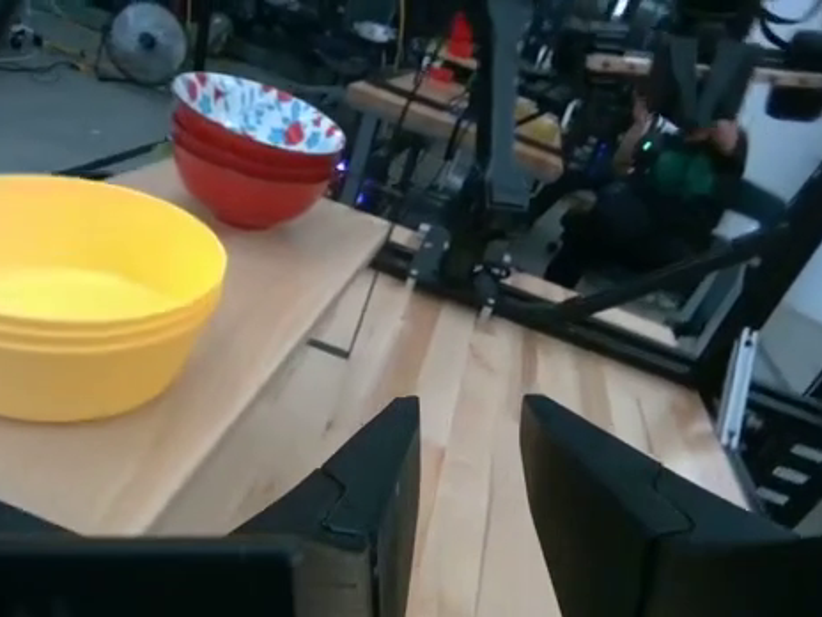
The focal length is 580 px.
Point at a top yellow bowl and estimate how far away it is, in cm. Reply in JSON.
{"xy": [43, 250], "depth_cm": 25.8}
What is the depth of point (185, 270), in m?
0.267
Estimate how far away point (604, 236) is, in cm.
219.9
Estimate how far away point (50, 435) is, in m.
0.213
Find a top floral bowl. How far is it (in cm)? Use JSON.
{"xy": [245, 105], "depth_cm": 43.5}
